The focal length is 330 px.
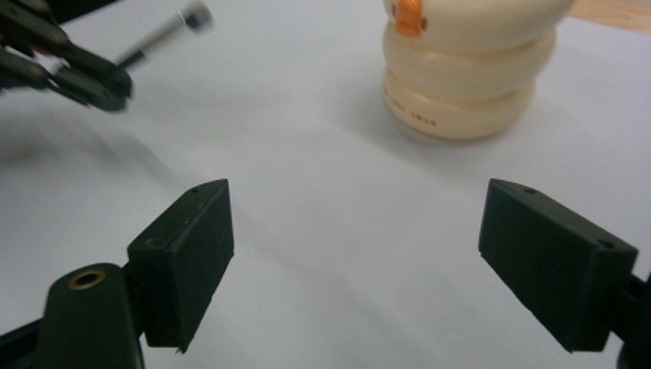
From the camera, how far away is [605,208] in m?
0.19

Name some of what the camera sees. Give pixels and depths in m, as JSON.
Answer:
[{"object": "ribbed pot", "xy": [469, 65], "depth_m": 0.180}]

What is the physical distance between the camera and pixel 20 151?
28.5 centimetres

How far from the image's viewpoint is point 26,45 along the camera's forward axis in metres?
0.21

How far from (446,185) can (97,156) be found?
10.58 inches

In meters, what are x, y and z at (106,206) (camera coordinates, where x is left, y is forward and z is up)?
(0.154, 0.235, -0.016)

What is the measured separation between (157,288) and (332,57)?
11.24 inches

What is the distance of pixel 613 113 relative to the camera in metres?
0.23

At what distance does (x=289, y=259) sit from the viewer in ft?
0.63

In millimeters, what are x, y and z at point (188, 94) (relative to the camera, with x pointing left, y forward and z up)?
(125, 305, 82)

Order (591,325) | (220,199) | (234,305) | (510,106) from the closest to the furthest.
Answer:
(591,325)
(220,199)
(234,305)
(510,106)

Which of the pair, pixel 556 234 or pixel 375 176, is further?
pixel 375 176

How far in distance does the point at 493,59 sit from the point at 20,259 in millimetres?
313

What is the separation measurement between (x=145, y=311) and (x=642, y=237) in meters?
0.23

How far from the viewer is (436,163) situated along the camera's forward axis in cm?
22.0

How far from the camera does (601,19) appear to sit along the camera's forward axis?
0.33 m

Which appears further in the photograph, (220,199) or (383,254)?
(383,254)

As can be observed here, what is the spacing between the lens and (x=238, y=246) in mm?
202
